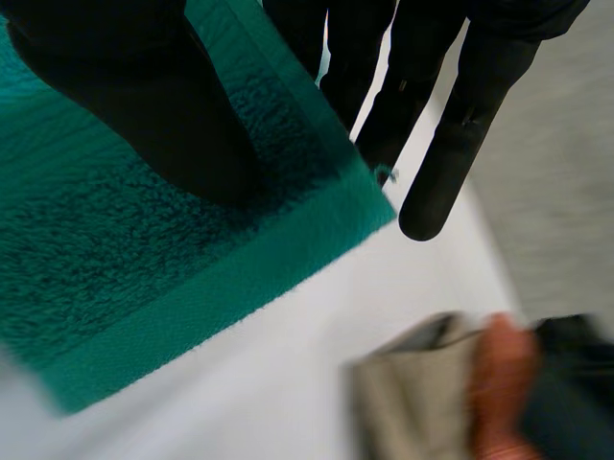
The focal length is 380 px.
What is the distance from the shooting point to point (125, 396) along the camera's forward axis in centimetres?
16.9

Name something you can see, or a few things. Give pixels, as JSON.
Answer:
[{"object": "towel", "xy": [124, 250]}]
